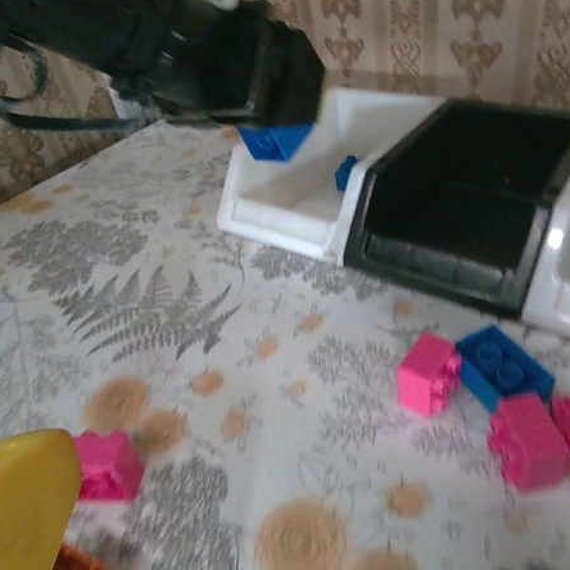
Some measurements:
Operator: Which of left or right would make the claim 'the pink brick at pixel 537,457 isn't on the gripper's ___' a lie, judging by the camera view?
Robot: right
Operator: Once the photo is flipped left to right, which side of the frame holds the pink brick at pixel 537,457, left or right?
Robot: left
